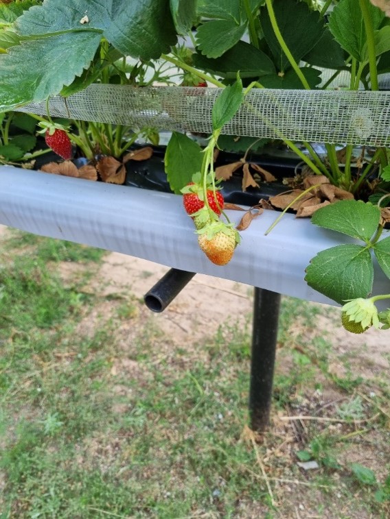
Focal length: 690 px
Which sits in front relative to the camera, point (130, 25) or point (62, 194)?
It looks like point (130, 25) is nearer.
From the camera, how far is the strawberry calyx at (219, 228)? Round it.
56 centimetres from the camera.
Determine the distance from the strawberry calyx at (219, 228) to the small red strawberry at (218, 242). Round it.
roughly 1 centimetre
